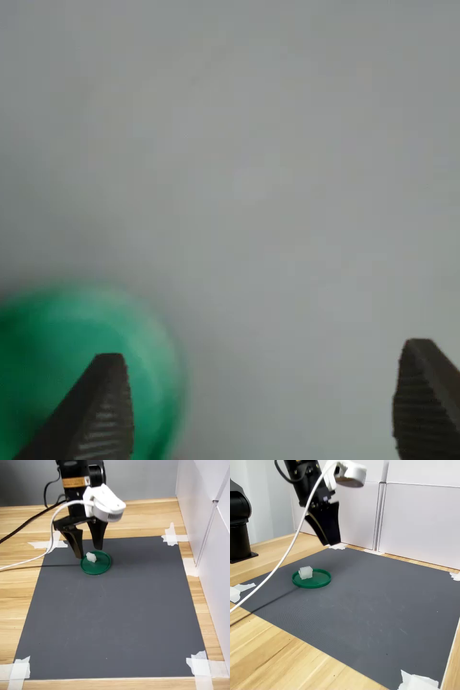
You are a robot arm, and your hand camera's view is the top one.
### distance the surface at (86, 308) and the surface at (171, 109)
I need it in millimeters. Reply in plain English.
The straight-line distance between the surface at (86, 308) and the surface at (171, 109) is 81 millimeters.

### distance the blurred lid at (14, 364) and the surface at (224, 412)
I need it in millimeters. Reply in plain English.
The straight-line distance between the blurred lid at (14, 364) and the surface at (224, 412) is 86 millimeters.

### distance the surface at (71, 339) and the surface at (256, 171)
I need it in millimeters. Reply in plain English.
The straight-line distance between the surface at (71, 339) and the surface at (256, 171) is 96 millimeters.

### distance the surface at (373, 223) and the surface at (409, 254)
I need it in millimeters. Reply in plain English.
The straight-line distance between the surface at (373, 223) and the surface at (409, 254) is 24 millimeters.

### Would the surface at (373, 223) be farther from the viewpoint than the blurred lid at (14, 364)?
yes

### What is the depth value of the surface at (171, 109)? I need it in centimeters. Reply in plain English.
The distance from the camera to the surface at (171, 109) is 21.5 centimeters.

